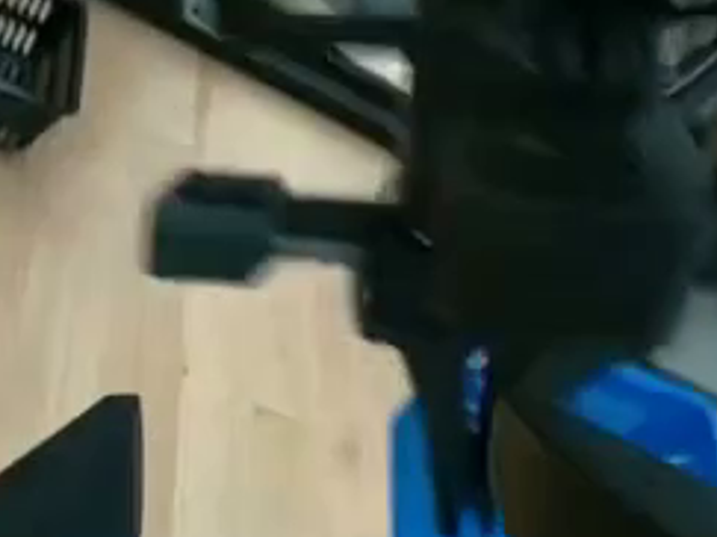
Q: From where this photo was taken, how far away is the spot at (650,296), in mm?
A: Depth: 194 millimetres.
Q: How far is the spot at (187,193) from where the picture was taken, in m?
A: Roughly 0.237 metres from the viewpoint.
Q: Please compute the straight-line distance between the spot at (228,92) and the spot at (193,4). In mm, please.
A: The distance is about 71 millimetres.
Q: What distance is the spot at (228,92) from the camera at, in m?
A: Approximately 0.706 metres.
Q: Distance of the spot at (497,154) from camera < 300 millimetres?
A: yep
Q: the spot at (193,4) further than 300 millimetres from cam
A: yep
